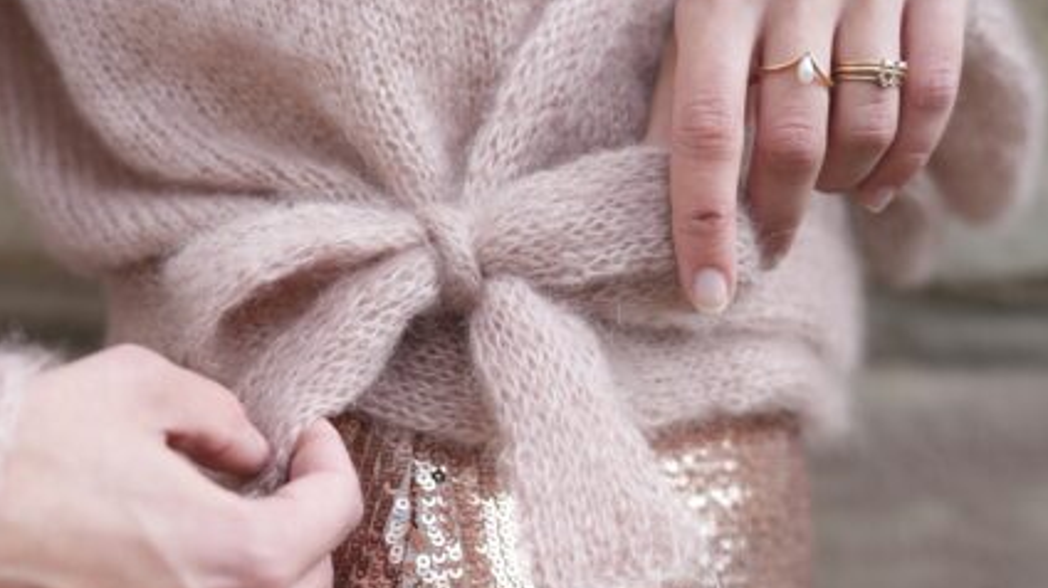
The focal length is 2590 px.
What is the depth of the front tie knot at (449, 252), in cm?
72.5
